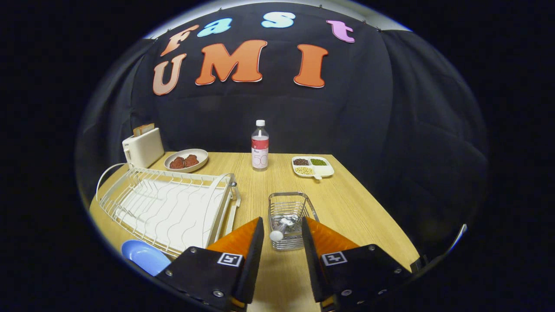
Prompt: Say the depth of the wooden table @ x=347, y=208. Give it in cm. Digits only.
Response: 31

Prompt: What's the camera's distance to the spot at x=270, y=170? Give it in cm. Digits only.
Response: 49

Prompt: What depth would a depth sensor at the camera report for the beige plate @ x=186, y=160? Give it in cm. Digits only.
Response: 47

Prompt: the spot at x=193, y=101 or the spot at x=266, y=157 nearer to camera
Response: spot at x=266, y=157

Prompt: Estimate the distance from the camera to the spot at x=387, y=109. Give it in cm. Digits only.
Response: 58

Prompt: Depth to the spot at x=191, y=252, please. Give it in cm. Digits only.
Response: 6

Prompt: Tell me: the spot at x=240, y=172 or the spot at x=301, y=136, which is nearer the camera?
Response: spot at x=240, y=172

